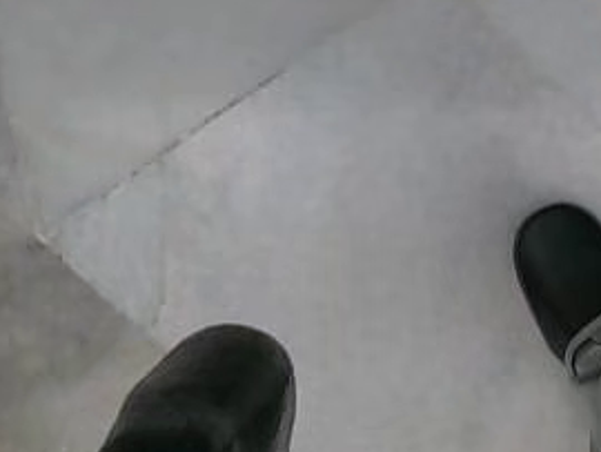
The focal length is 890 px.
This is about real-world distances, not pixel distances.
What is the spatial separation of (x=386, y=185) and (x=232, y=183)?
0.338 ft

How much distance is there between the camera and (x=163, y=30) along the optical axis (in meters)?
0.618

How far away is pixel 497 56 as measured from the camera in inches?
22.98

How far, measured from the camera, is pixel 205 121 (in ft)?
2.029

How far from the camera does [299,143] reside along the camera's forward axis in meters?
0.609

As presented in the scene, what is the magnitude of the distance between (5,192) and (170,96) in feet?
0.434

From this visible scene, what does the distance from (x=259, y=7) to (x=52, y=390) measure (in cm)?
30.1

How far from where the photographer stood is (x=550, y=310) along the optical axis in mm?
553

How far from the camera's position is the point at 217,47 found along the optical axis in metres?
0.613

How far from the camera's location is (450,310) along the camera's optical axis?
59.9 cm

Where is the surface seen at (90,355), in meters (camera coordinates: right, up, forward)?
(-0.146, -0.093, 0.644)

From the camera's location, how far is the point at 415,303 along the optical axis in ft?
1.979

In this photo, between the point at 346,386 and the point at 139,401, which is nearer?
the point at 139,401

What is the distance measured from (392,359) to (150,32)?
0.881ft

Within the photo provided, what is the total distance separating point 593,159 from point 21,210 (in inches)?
15.29

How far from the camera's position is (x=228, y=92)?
614 mm

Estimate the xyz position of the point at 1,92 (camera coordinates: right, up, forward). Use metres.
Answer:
(-0.195, 0.085, 0.639)

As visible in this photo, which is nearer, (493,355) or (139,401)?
(139,401)

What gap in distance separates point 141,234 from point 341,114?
0.159 meters

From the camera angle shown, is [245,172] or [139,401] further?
[245,172]

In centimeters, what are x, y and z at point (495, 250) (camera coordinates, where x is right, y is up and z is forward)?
(13.1, -1.7, 59.2)
